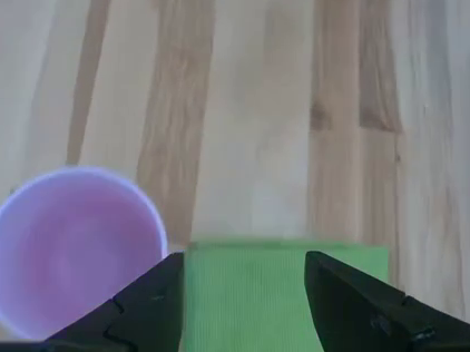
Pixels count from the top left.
Q1. vertical offset of the folded green cloth at pixel (260, 318) from the tool axis in the gripper's own frame, in cm? Just the number. Use signs: + is up.
A1. -10.7

Q2. how far is the hand from the pink mug at pixel (70, 251) at the finger tips
Report lengths in cm. Just the number.
A2. 18.6

Q3. Does the TCP fall short of the folded green cloth at pixel (260, 318) after 4.9 cm along its heading? Reply YES or NO.
A3. YES.

